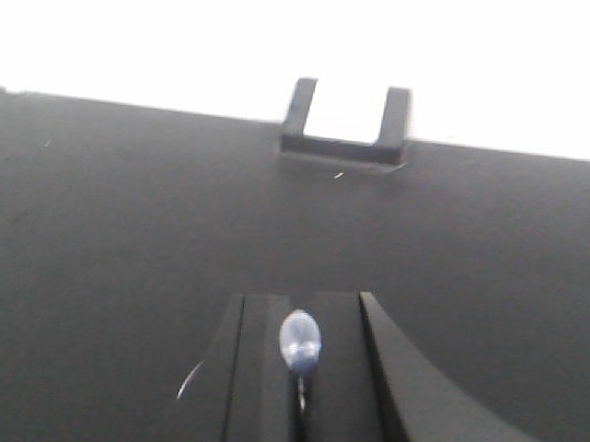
Is the distance from the camera to pixel (x=232, y=85) greater than the distance to pixel (x=557, y=95)?
Options: No | Yes
Answer:
Yes
Pixel (x=398, y=126) is how far from the camera?
Options: 647 millimetres | 1301 millimetres
Answer:
647 millimetres
Which of the two, pixel (x=155, y=210) or pixel (x=333, y=83), is further from the camera?
Options: pixel (x=333, y=83) | pixel (x=155, y=210)
Answer:
pixel (x=333, y=83)
Give me the depth of pixel (x=314, y=177).
Options: 1808 millimetres | 613 millimetres | 1053 millimetres | 3104 millimetres
Answer:
613 millimetres
I want to know how far pixel (x=175, y=0) is from the camera.
Options: 688 millimetres | 330 millimetres
Answer:
688 millimetres
Between pixel (x=175, y=0) and pixel (x=314, y=177), what's the distance?
Options: 29 millimetres | 304 millimetres | 139 millimetres | 64 millimetres
Answer:
304 millimetres
